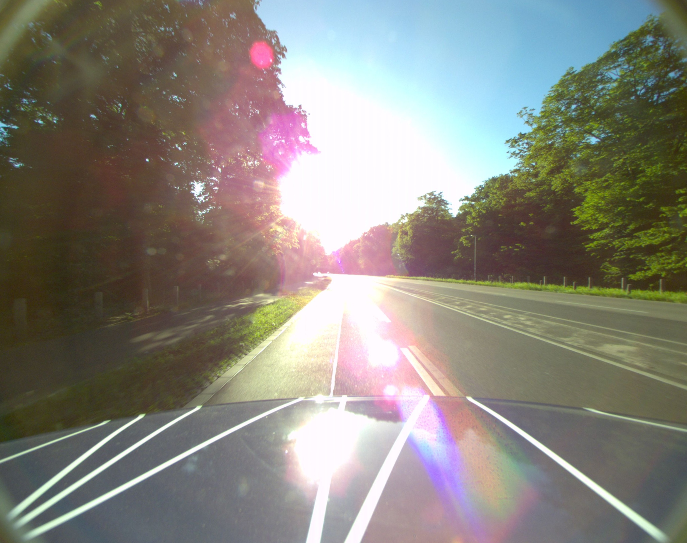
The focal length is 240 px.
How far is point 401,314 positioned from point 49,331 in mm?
10258

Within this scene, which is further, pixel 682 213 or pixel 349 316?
pixel 682 213

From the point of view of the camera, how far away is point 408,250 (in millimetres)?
51925

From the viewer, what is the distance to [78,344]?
18.6 feet

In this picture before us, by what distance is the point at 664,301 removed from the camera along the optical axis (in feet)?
31.4

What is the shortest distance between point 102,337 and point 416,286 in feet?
66.1

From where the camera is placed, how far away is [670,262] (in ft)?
41.9

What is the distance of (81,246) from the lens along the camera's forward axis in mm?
7278

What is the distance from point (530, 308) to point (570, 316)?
1746 mm

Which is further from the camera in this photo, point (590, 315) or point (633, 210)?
point (633, 210)

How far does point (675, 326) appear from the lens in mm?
6101

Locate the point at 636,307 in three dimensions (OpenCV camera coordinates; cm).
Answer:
(1080, 131, 883)

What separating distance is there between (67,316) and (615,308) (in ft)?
60.2

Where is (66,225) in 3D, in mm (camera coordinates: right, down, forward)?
(-8421, -1400, 7469)

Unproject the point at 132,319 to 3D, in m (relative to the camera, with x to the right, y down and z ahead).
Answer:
(-7.20, 1.65, 8.33)

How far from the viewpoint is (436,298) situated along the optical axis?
13159mm

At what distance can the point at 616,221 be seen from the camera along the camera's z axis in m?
16.0

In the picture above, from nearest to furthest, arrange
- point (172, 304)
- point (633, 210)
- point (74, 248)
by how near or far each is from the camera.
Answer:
point (74, 248) → point (172, 304) → point (633, 210)

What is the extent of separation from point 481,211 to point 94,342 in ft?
123

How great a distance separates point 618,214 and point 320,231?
62.6 meters

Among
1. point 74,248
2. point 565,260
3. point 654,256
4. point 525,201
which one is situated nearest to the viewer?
point 74,248

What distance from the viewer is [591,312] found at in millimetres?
8179

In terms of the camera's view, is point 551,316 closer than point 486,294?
Yes
